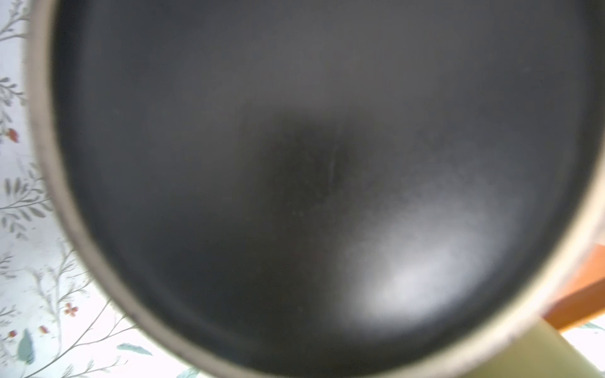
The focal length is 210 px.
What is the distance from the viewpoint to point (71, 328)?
7.08 inches

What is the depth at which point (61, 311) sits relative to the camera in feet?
0.585

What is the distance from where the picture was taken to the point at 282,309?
0.041 metres

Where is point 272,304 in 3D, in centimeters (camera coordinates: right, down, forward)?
(-0.6, 2.1, 4.1)

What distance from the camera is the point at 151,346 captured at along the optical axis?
178 mm

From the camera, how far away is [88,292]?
6.87 inches

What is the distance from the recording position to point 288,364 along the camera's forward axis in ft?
0.132

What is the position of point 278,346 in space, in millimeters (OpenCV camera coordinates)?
(-5, 28, 41)

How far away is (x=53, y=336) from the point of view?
18.2 centimetres

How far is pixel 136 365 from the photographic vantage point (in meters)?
0.181

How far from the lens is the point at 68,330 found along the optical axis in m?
0.180
